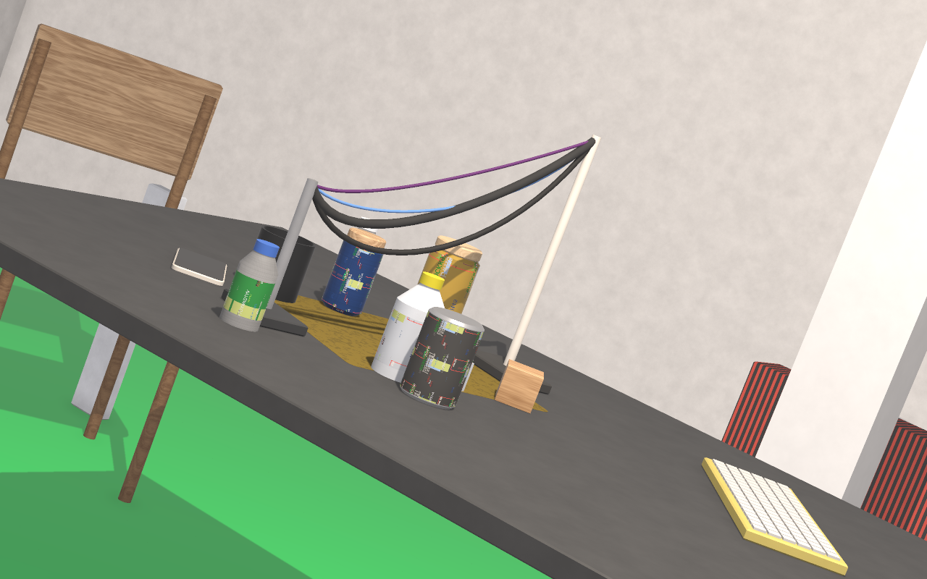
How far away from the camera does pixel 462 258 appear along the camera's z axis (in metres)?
2.580

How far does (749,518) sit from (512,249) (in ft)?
13.059

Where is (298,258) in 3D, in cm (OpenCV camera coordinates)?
(-23.0, -4.3, 250.2)

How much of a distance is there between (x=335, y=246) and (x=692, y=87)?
1378 millimetres

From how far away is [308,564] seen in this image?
3.778 m

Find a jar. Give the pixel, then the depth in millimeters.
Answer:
[353, 274], 2579 millimeters

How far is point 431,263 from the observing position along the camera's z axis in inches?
101.94

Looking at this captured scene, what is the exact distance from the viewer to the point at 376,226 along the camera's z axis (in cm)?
239.1

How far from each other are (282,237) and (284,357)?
363mm

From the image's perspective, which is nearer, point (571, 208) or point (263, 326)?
point (263, 326)

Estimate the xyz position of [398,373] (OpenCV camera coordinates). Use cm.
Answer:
(-8.2, 10.6, 227.0)

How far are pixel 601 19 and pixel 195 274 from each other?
3775 millimetres

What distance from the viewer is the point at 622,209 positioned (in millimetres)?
5997

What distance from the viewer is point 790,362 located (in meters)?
5.811

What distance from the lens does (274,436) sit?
15.350 ft

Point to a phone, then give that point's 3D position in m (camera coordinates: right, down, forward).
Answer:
(199, 267), at (-0.364, -0.030, 2.484)

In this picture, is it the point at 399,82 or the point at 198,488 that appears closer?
the point at 198,488

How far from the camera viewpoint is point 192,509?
3841mm

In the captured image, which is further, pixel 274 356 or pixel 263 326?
pixel 263 326
